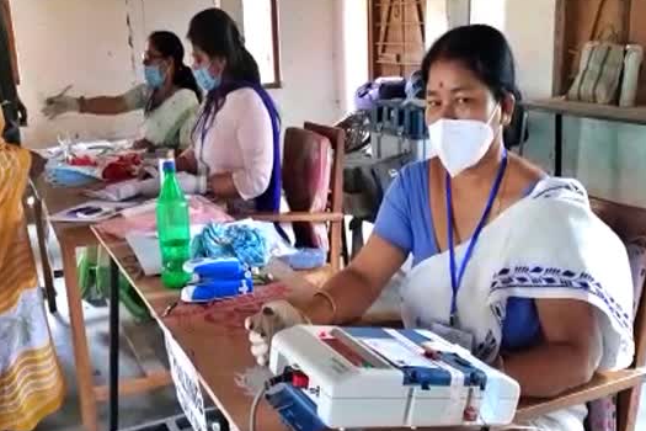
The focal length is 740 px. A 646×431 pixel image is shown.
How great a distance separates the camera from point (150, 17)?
20.7 ft

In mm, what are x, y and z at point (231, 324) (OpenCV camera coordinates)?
(-159, 190, 1279)

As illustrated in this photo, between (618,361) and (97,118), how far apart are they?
5648mm

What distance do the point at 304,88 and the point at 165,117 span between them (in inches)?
184

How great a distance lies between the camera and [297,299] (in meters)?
1.38

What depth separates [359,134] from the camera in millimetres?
4561

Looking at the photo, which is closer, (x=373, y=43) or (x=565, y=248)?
(x=565, y=248)

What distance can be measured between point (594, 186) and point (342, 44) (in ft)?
12.2

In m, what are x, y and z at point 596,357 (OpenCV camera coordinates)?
(0.42, 0.22, 1.14)

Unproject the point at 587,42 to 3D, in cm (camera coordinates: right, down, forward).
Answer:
(168, -110, 478)

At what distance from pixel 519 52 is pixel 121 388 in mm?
3984

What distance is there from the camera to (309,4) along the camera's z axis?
24.8ft

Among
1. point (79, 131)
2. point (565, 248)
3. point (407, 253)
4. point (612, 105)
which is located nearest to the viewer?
point (565, 248)

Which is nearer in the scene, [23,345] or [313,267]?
[313,267]

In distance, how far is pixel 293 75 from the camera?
766 centimetres

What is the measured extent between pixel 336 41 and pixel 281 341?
7.17 meters

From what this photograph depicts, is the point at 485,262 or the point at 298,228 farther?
the point at 298,228

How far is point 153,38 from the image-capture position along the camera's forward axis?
123 inches

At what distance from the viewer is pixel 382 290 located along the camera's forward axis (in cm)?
147

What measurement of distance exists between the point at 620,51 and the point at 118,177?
321 centimetres

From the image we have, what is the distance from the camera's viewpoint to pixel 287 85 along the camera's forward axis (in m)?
7.64

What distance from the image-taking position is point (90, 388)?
90.2 inches

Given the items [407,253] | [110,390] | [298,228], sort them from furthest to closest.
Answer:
[298,228] → [110,390] → [407,253]
